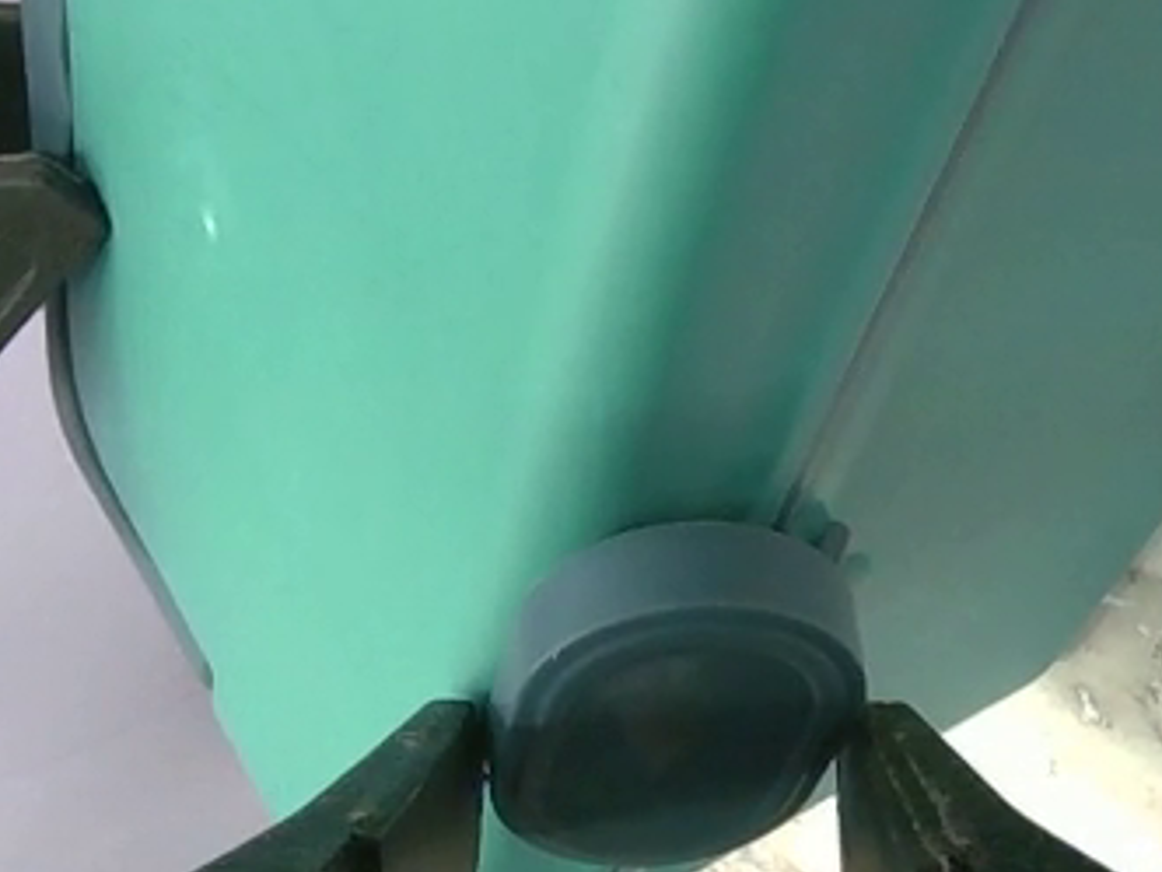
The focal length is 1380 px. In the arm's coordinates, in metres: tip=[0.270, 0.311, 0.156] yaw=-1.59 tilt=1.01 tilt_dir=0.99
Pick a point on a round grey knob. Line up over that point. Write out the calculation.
Round grey knob: pixel (673, 656)
Going straight down, the gripper lands at: (660, 725)
Error right in the image ≈ 0.011 m
Error up in the image ≈ 0.015 m
Image right, in the arm's axes = (cos(yaw), sin(yaw)) = (cos(-1.59), sin(-1.59)) = (-0.019, -1.000)
Image up, in the arm's axes = (-sin(yaw), cos(yaw)) = (1.000, -0.019)
Move = error right · image right + error up · image up = 0.011 · (-0.019, -1.000) + 0.015 · (1.000, -0.019) = (0.015, -0.011) m
Target = tip + move = (0.270, 0.311) + (0.015, -0.011) = (0.285, 0.300) m
Distance to move = √(0.015² + (-0.011)²) = 0.019 m
Lined up before the move (within 0.02 m)? 0.019 < 0.02, so yes
